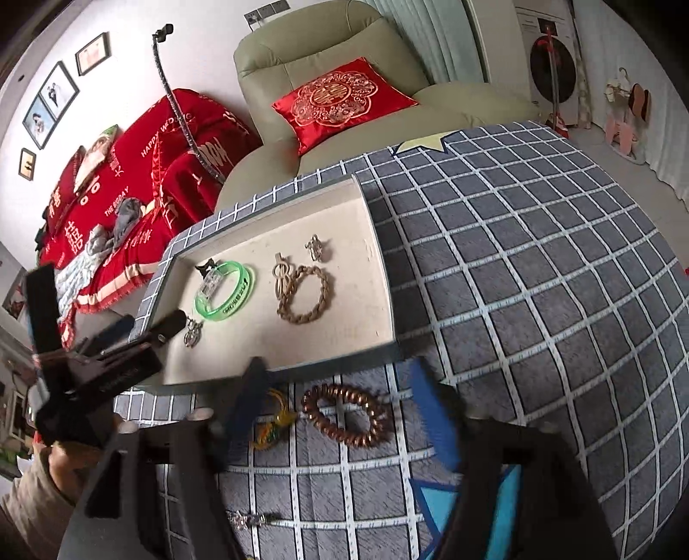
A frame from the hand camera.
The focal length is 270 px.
### Please compare the point at (207, 86) and the point at (470, 164) and say which is nearer to the camera.
The point at (470, 164).

### Guess how far the point at (456, 424) is from the lens.
Approx. 7.0 cm.

### Quick one: depth of the point at (217, 159)?
Approx. 94.2 cm.

### So how far away from us is the point at (475, 323) in this picture?
Approx. 17.2 cm.

### how far apart the point at (475, 323) and the point at (470, 164)
Approx. 22.1 cm.

### Compute the depth of the point at (246, 251) in camera coordinates.
Approx. 32.1 cm.

### Next, the distance between the point at (217, 159) and the point at (184, 257).
Approx. 83.5 cm.

